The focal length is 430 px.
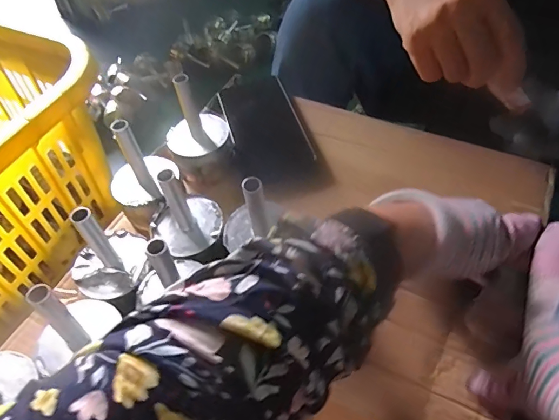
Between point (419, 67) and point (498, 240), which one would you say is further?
point (419, 67)

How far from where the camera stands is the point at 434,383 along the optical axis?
319 millimetres

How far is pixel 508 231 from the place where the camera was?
0.923 ft

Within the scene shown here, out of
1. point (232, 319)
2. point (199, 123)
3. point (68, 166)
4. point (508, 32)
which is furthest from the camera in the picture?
point (68, 166)

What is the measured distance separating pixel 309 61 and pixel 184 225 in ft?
0.914

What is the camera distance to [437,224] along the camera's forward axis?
0.266 meters

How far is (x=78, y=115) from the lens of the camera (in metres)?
0.520

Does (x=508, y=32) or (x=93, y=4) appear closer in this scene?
(x=508, y=32)

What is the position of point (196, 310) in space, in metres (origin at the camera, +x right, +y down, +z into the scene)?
(-0.035, 0.042, 0.182)

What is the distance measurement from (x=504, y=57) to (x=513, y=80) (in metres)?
0.022

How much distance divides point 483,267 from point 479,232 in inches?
0.92

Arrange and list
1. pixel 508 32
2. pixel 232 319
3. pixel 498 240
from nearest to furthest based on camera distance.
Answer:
1. pixel 232 319
2. pixel 498 240
3. pixel 508 32

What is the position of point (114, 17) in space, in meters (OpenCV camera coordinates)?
(-0.488, -0.570, 1.287)

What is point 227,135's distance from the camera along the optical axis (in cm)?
43.3

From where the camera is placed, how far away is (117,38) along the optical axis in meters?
1.294

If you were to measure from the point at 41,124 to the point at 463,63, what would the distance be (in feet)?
1.379

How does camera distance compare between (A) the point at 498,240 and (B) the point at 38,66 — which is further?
(B) the point at 38,66

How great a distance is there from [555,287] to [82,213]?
0.998 ft

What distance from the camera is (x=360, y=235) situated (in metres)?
0.240

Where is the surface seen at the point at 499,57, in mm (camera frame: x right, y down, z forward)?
(171, -118, 338)

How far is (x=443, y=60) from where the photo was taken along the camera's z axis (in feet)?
1.122

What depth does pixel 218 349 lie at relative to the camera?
17.7 centimetres

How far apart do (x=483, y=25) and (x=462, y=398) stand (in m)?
0.275
